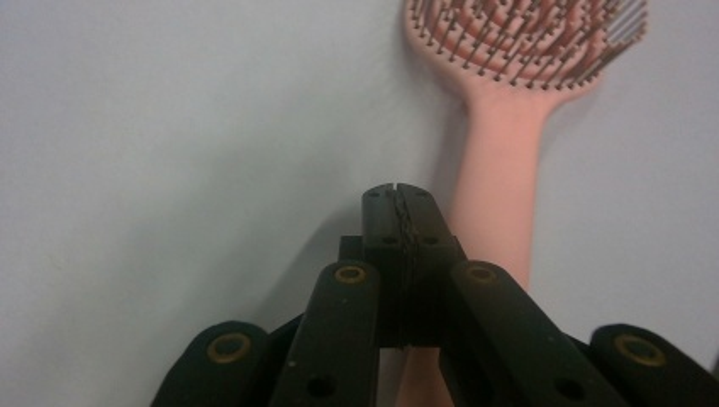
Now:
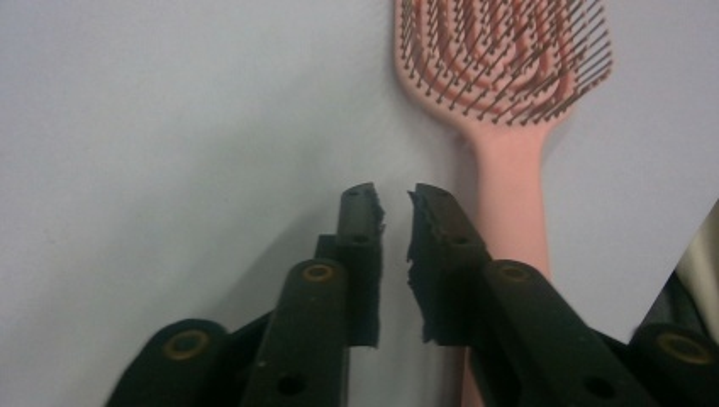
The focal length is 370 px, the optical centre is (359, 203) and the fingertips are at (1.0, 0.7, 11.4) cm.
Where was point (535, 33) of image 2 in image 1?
out of view
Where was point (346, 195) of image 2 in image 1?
[367, 197]
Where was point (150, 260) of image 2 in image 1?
[162, 281]
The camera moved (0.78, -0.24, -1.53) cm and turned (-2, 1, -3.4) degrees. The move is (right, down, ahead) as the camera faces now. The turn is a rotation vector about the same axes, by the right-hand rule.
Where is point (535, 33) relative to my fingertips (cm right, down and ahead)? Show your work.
Same point in image 1: out of view, so can't triangulate
Estimated depth ≈ 14.2 cm
Right of the camera = (x − centre x) × depth / focal length = (535 − 359) × 14.2 / 370 = 6.8 cm
Down from the camera = (y − centre y) × depth / focal length = (33 − 203) × 14.2 / 370 = -6.5 cm
From the fingertips = (right, down, depth) − fingertips = (6.8, -6.5, 14.2) − (1.0, 0.7, 11.4) = (5.8, -7.2, 2.8) cm
If I closed now, would that point be between the fingertips? no
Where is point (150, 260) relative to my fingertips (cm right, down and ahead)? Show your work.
Same point in image 1: (162, 281)
Lens distortion: small
Without the rotation = (162, 281) rotated by (2, -1, 3.4) degrees = (151, 256)
Shift in y = 256 − 260 = -4 px, too small to triangulate
Estimated depth ≈ 12.9 cm
Right of the camera = (x − centre x) × depth / focal length = (150 − 359) × 12.9 / 370 = -7.3 cm
Down from the camera = (y − centre y) × depth / focal length = (260 − 203) × 12.9 / 370 = 2.0 cm
From the fingertips = (right, down, depth) − fingertips = (-7.3, 2.0, 12.9) − (1.0, 0.7, 11.4) = (-8.3, 1.3, 1.5) cm
If I closed now, would that point be between the fingertips? no
